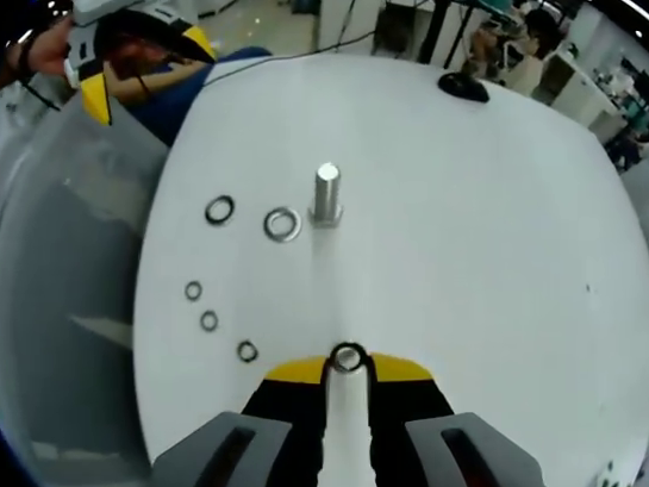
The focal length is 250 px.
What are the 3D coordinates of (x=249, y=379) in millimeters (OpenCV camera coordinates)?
(-64, 113, 183)

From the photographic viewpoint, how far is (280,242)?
233mm

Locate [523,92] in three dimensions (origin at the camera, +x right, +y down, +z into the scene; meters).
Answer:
(1.378, -1.082, 1.114)

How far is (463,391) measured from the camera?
7.00 inches

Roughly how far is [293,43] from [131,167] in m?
2.549

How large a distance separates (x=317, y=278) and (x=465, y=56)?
213.7cm

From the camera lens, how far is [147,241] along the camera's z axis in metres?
0.230

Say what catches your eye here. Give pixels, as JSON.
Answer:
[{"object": "small washer", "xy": [347, 357]}]

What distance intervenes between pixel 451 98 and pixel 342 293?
387 millimetres

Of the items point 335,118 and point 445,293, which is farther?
point 335,118

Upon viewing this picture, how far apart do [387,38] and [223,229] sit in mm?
2332

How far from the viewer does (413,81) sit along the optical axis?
0.360m

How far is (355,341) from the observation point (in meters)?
0.199

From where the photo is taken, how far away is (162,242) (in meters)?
0.230

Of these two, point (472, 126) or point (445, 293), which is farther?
point (472, 126)

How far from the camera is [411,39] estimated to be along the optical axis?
149.6 centimetres

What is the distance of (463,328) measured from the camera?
0.202m

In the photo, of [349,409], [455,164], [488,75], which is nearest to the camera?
[349,409]
